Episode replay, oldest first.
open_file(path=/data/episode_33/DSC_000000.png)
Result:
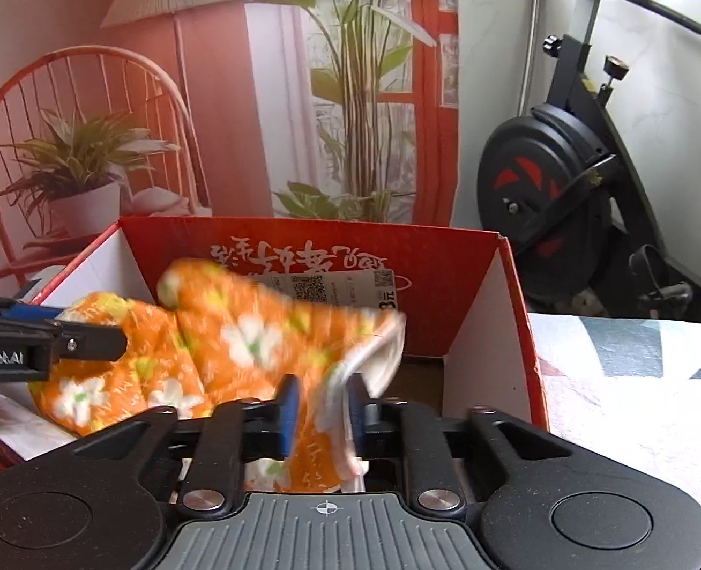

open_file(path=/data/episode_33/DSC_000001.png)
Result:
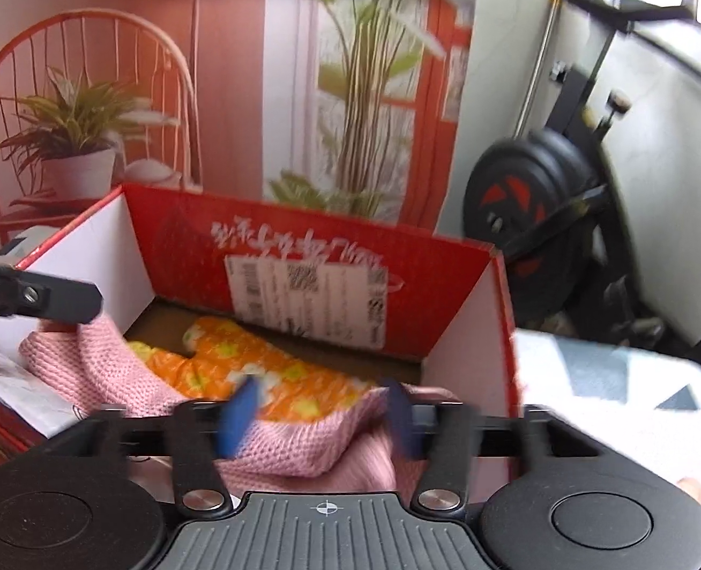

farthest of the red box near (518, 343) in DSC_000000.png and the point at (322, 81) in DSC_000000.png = point at (322, 81) in DSC_000000.png
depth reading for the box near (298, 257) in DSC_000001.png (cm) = 29.6
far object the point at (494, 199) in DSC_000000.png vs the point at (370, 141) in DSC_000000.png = point at (494, 199) in DSC_000000.png
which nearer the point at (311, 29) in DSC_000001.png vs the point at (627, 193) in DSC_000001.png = point at (311, 29) in DSC_000001.png
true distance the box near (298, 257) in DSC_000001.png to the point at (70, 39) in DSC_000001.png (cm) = 54.2
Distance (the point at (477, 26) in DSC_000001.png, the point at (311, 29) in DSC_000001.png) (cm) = 64.0
